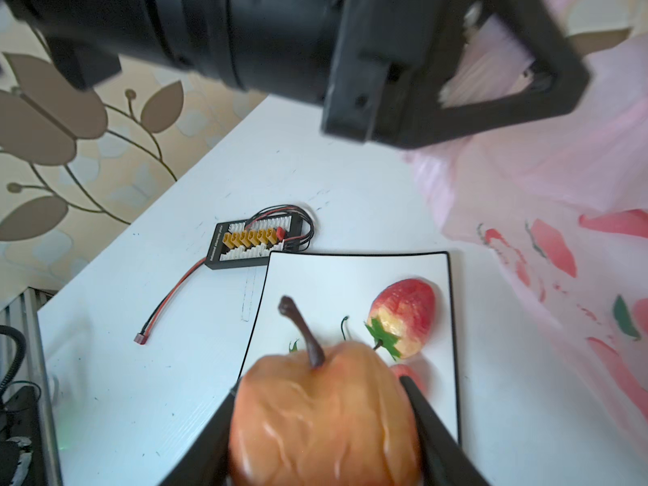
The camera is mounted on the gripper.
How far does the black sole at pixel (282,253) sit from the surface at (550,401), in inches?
No black sole in this image

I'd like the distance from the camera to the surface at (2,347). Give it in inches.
17.6

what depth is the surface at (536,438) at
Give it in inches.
8.5

